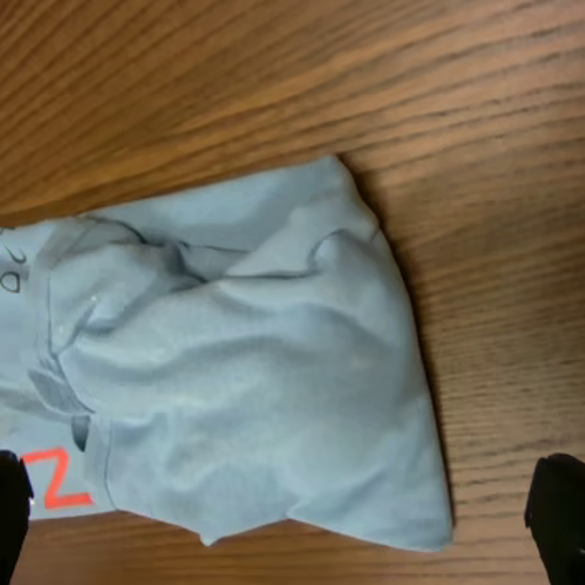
Question: How far is the grey garment seen at column 163, row 337 laterally from where the fingertips are? [cm] Reply in plain English.
Answer: To line the gripper up with the grey garment seen at column 163, row 337, it needs to move 5.0 centimetres to the left.

Question: What is the projected distance from the fingertips to the grey garment seen at column 163, row 337 along the approach direction? [cm] Reply in plain English.
Answer: The forward distance from the fingertips along the gripper's pointing direction to the grey garment seen at column 163, row 337 is 12.9 centimetres.

